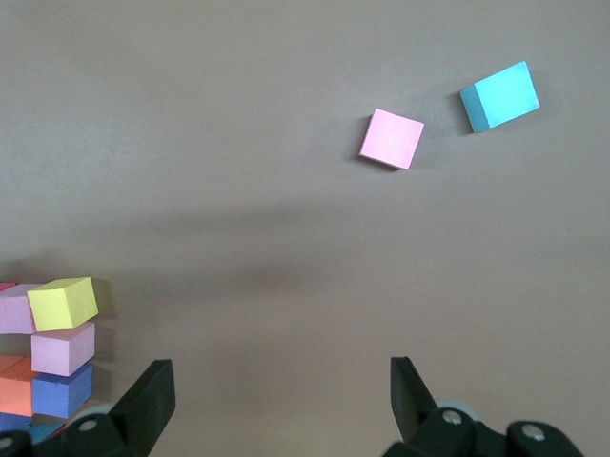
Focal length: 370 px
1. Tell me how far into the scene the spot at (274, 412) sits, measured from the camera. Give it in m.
0.605
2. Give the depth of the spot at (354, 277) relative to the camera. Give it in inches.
21.7
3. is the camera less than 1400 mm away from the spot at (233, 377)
yes
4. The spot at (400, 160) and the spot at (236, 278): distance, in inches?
11.7
